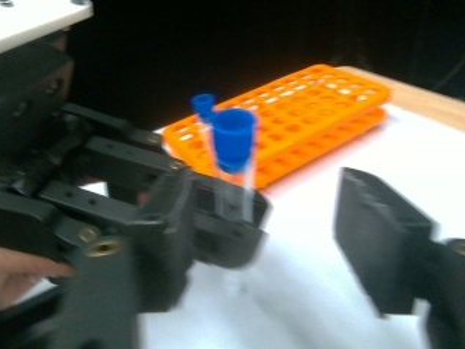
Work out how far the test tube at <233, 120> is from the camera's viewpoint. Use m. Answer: Somewhere near 0.118 metres.
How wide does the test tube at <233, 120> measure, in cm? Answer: The test tube at <233, 120>: about 1.3 centimetres.
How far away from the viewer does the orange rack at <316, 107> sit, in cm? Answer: Around 34.9 centimetres.
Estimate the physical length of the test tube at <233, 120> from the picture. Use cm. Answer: It measures roughly 4.6 centimetres.
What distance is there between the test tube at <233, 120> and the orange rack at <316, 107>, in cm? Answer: About 25.5 centimetres.
